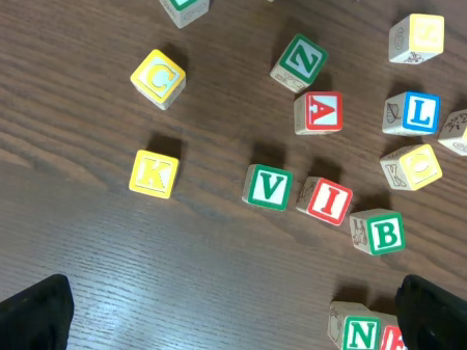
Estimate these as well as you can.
The yellow-faced cube at pixel x=159, y=76: nearer than 8 cm to the end effector's fingertips? Yes or no?
=> No.
Gripper aimed at the red-faced cube at pixel x=318, y=106, within 3.4 cm? Yes or no?
=> No.
How far must you still advance to be level with the red-faced cube at pixel x=318, y=106 in centimeters? Digits only.
=> 18.3
